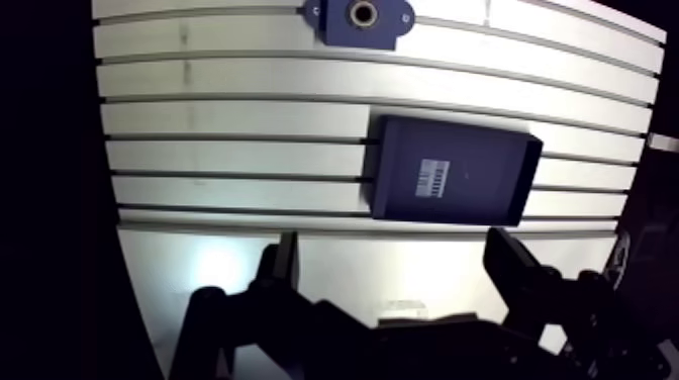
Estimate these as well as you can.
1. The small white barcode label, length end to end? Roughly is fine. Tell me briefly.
around 0.05 m
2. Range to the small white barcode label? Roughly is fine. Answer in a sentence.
That's 0.48 m.
